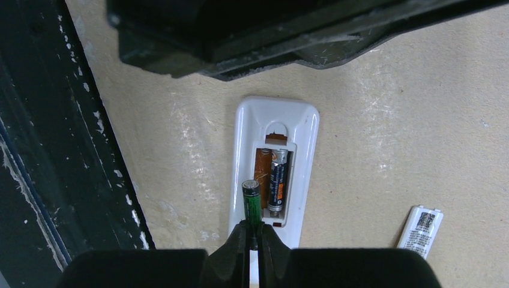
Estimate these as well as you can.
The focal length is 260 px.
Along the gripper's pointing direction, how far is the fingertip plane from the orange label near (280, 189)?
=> ~0.9 cm
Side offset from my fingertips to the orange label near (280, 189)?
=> right 1.5 cm
